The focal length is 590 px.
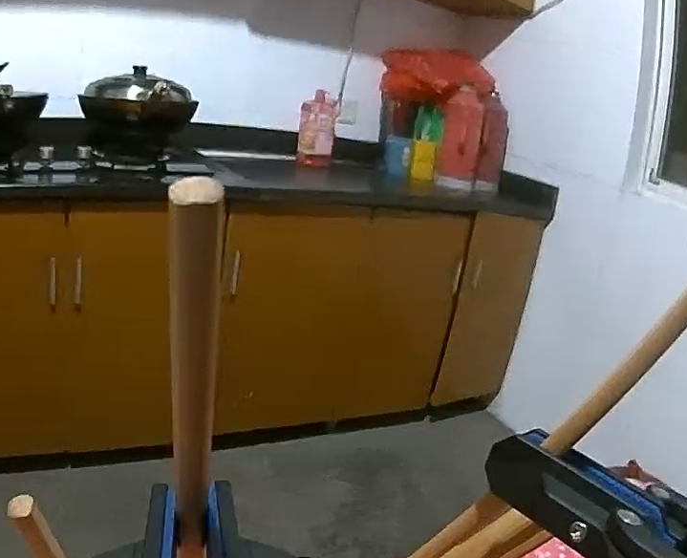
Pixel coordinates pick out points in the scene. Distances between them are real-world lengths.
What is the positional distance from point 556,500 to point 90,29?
1812 millimetres

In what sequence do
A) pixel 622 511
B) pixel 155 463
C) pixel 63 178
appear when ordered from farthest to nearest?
pixel 155 463
pixel 63 178
pixel 622 511

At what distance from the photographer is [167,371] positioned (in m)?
1.421

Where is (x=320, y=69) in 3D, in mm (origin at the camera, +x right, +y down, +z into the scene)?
(-51, -737, 1997)

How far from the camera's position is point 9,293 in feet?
3.739

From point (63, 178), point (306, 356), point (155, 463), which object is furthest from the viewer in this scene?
point (306, 356)

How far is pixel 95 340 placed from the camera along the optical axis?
129.1 cm

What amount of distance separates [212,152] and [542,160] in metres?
1.147

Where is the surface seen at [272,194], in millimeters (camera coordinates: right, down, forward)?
(-166, -205, 1415)

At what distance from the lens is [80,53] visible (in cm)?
155.8

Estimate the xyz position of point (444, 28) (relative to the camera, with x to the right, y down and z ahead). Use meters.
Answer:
(0.454, -1.007, 2.227)

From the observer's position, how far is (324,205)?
1.506 meters

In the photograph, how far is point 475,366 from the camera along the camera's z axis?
2.040 meters

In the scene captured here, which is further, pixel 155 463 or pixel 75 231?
pixel 155 463

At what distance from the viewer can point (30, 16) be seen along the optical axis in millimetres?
1441

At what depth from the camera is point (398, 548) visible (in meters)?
1.379

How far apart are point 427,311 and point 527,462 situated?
5.515 feet

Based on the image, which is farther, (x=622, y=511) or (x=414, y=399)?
(x=414, y=399)

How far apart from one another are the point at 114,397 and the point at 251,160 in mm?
831

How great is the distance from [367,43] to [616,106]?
2.986 ft

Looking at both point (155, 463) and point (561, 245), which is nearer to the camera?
point (155, 463)

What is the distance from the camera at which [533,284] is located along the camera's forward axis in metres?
2.063

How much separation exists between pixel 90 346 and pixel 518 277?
141.4cm
